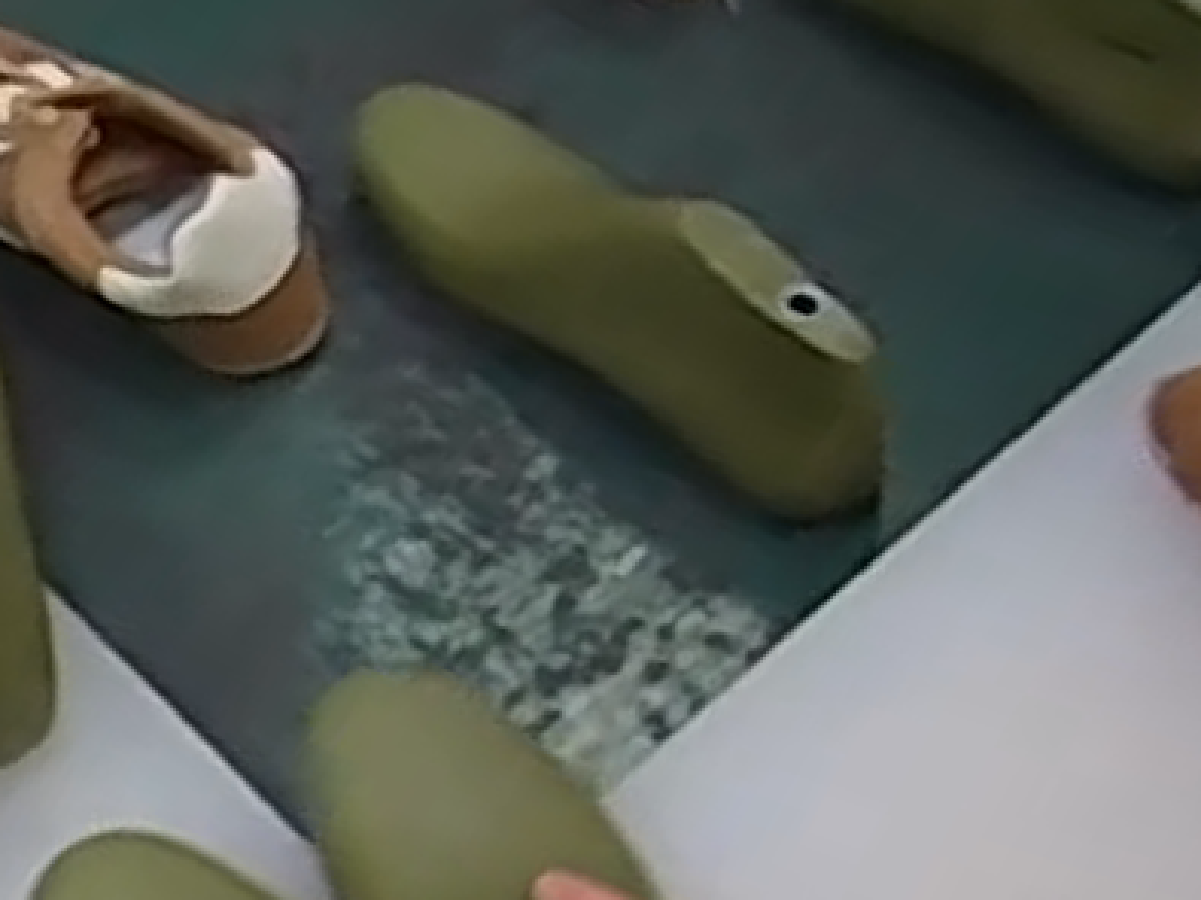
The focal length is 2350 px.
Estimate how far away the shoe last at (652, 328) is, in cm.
84.7
